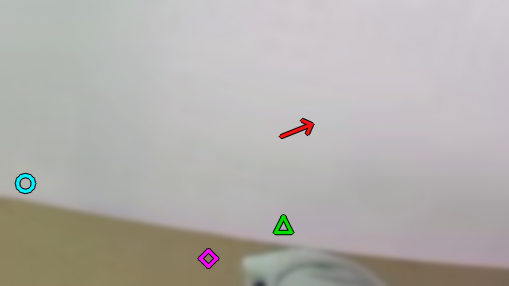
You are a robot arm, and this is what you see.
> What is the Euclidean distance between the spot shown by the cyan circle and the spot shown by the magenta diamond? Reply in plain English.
About 26.4 cm apart.
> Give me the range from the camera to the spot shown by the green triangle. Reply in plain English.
Close to 59.5 cm.
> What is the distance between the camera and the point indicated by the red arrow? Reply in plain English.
Maybe 54.6 cm.
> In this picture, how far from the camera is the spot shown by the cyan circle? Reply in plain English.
Roughly 54.3 cm.
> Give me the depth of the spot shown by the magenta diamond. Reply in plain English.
Maybe 52.8 cm.
